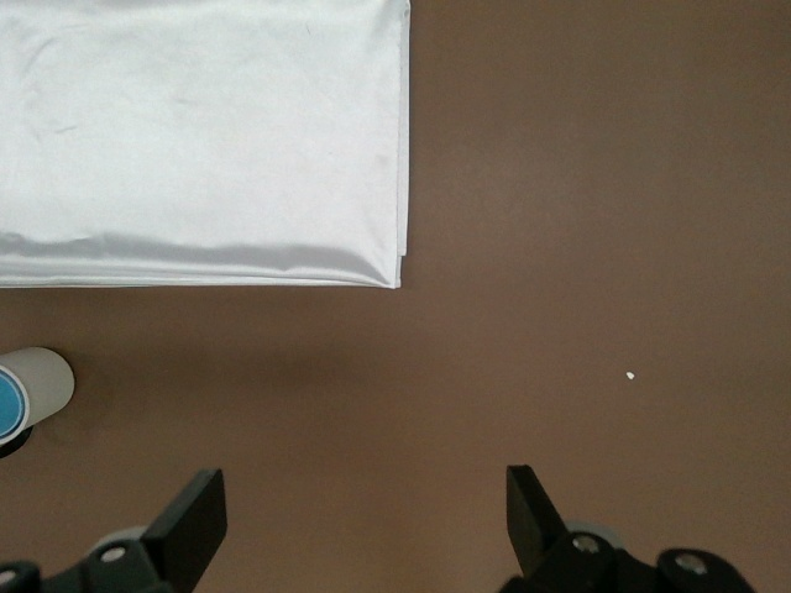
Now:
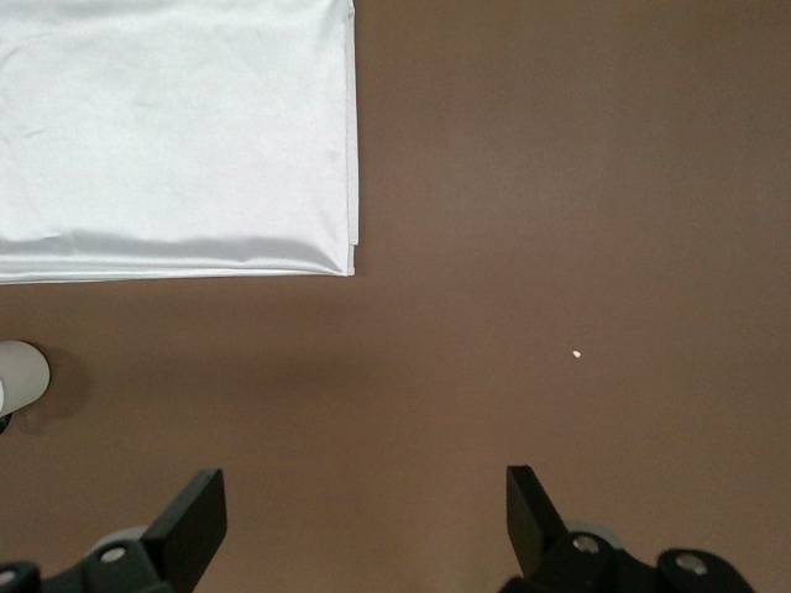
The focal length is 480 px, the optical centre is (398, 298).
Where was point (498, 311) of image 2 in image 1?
[550, 329]
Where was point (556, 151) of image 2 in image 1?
[617, 162]
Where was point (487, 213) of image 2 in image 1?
[542, 225]
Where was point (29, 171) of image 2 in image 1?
[59, 169]
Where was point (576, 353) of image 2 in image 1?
[630, 374]
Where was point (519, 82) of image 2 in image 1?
[581, 88]
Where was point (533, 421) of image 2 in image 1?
[582, 445]
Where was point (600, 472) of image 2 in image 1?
[650, 499]
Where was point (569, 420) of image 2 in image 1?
[620, 444]
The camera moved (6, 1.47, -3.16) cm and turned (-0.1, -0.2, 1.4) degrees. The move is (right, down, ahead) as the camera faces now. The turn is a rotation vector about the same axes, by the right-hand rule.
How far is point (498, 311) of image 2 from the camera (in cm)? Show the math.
In image 1: (550, 329)
Lens distortion: small
With the camera's turn undone = (550, 329) rotated by (0.1, 0.2, -1.4) degrees = (553, 324)
Parallax in x = 553 − 498 = 55 px
Pixels from centre = 553 − 398 = 155 px
Depth = (focal length × move right − pixels from centre × move ahead) ÷ parallax = (480 × 6 − 155 × (-3.16)) ÷ 55 = (2880 − (-489.8)) ÷ 55 = 3369.8 ÷ 55 = 61.3 cm
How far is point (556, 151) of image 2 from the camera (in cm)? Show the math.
In image 1: (617, 162)
Lens distortion: small
With the camera's turn undone = (617, 162) rotated by (0.1, 0.2, -1.4) degrees = (616, 156)
Parallax in x = 616 − 556 = 60 px
Pixels from centre = 616 − 398 = 218 px
Depth = (focal length × move right − pixels from centre × move ahead) ÷ parallax = (480 × 6 − 218 × (-3.16)) ÷ 60 = (2880 − (-688.88)) ÷ 60 = 3568.88 ÷ 60 = 59.5 cm
